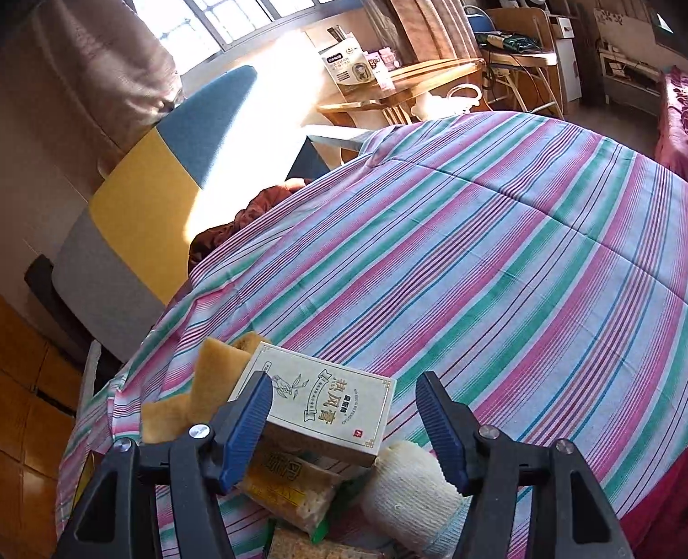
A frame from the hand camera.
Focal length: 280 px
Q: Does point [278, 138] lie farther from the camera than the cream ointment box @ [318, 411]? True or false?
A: true
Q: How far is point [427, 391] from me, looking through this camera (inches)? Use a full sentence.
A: The z-distance from the camera to point [427, 391] is 3.9 inches.
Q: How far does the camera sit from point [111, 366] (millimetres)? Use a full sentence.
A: Point [111, 366] has a depth from the camera of 851 millimetres.
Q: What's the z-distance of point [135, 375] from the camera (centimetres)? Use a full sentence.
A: The camera is separated from point [135, 375] by 37.7 centimetres.
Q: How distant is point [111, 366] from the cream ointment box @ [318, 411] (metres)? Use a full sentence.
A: The distance from the cream ointment box @ [318, 411] to point [111, 366] is 1.236 metres.
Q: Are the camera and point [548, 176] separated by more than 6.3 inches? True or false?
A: true
